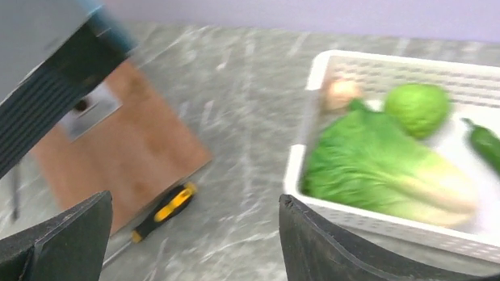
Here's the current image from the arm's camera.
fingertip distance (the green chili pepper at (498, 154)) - 430 millimeters
